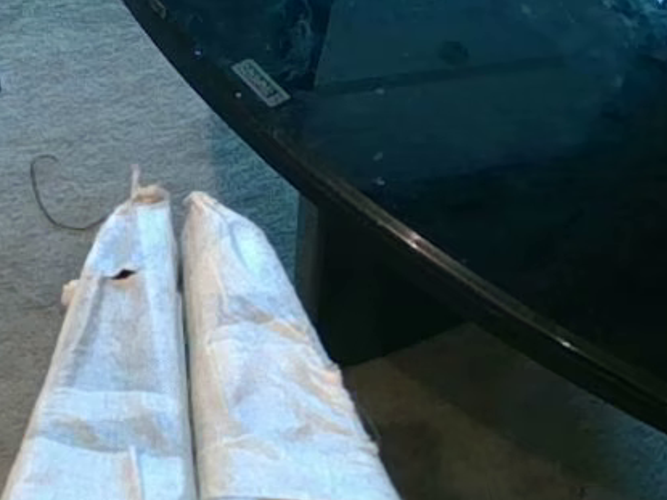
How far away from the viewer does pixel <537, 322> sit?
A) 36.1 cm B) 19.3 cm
A
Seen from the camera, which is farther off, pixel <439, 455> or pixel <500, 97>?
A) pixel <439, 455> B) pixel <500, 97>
A
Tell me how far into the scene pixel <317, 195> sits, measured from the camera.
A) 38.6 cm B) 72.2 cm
A
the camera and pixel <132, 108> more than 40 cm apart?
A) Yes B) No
A
